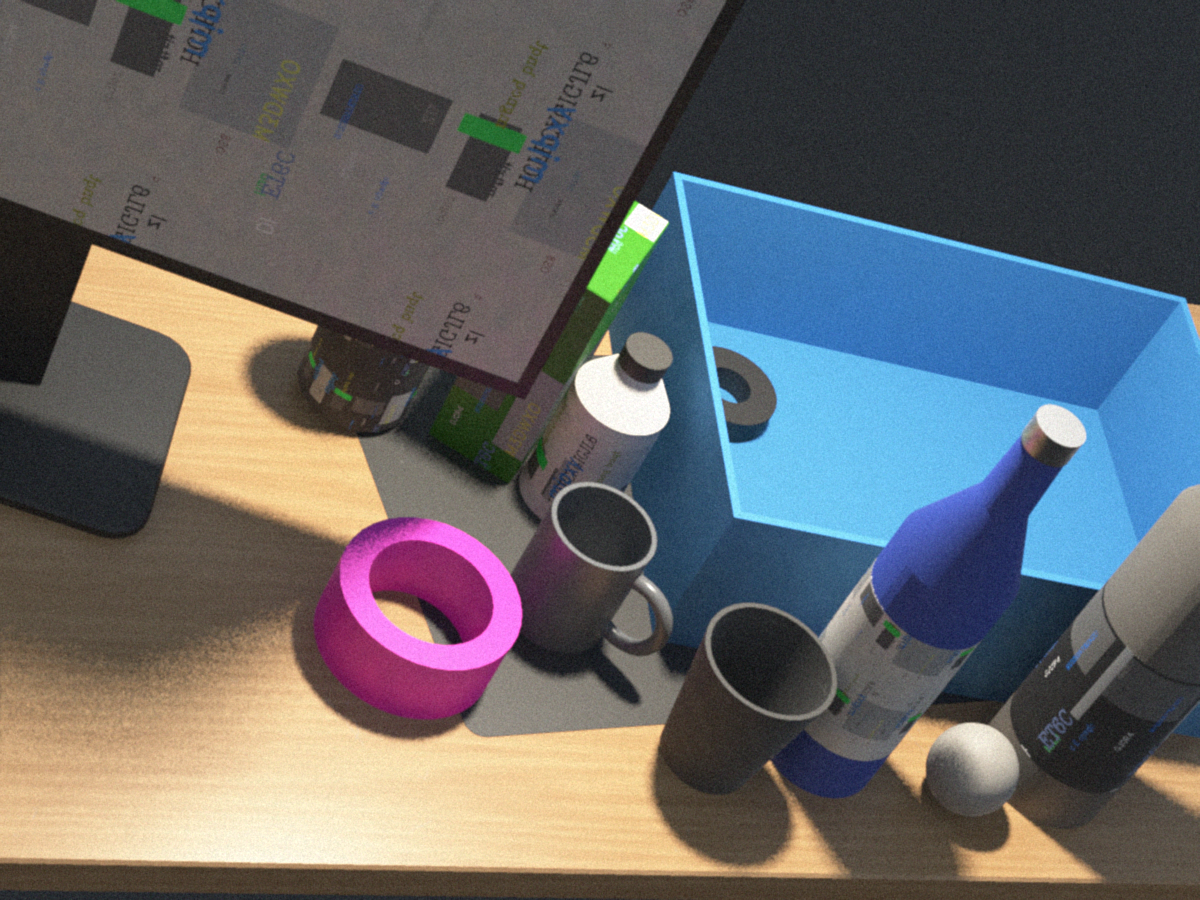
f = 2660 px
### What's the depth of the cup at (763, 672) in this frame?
5.2 feet

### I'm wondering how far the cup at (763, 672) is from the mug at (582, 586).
0.4 feet

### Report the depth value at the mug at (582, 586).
5.1 feet

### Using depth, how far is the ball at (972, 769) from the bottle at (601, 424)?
1.0 feet

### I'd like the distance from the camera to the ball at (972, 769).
5.2 feet

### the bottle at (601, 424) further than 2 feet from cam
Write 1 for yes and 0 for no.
1

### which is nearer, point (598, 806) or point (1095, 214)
point (598, 806)

